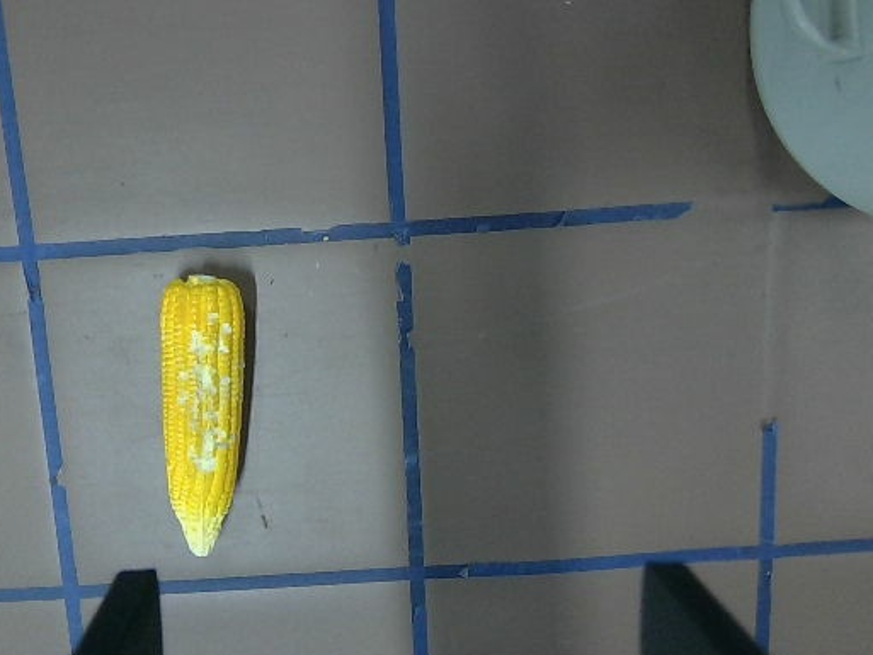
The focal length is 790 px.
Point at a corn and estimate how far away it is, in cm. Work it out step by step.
Pixel: (205, 402)
Opposite edges: (203, 276), (203, 557)
Apparent size = 557 - 276 = 281 px
True size ≈ 18.4 cm
Distance = focal length × true size / apparent size = 790 × 18.4 / 281 = 51.7 cm
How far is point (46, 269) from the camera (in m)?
0.51
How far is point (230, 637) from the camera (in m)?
0.56
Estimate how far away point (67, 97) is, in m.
0.49
